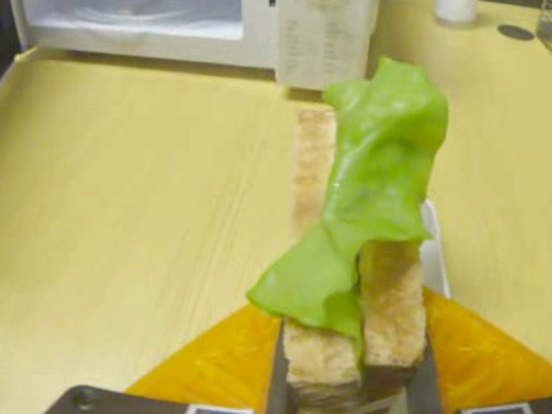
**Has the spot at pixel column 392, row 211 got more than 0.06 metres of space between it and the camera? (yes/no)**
Yes

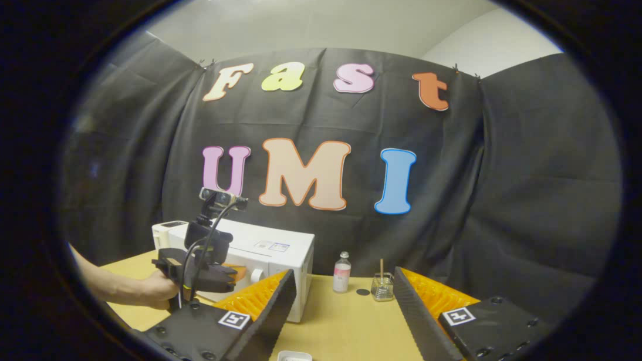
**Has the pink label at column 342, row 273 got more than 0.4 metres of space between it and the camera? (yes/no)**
Yes

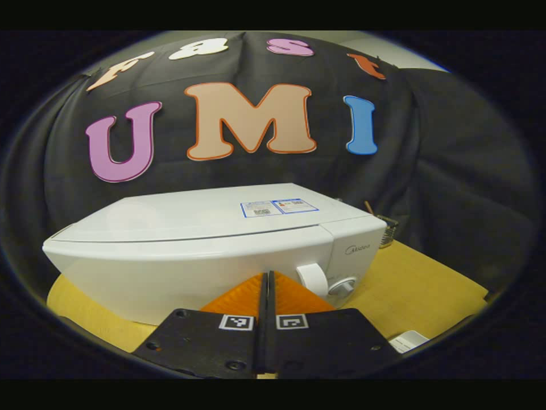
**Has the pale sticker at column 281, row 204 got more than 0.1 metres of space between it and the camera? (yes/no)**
Yes

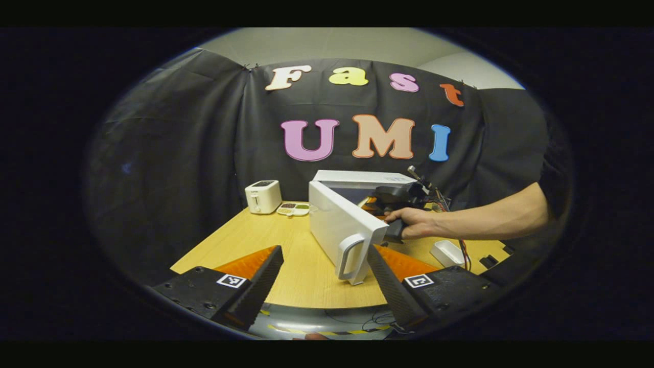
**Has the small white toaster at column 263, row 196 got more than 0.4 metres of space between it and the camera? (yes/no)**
Yes

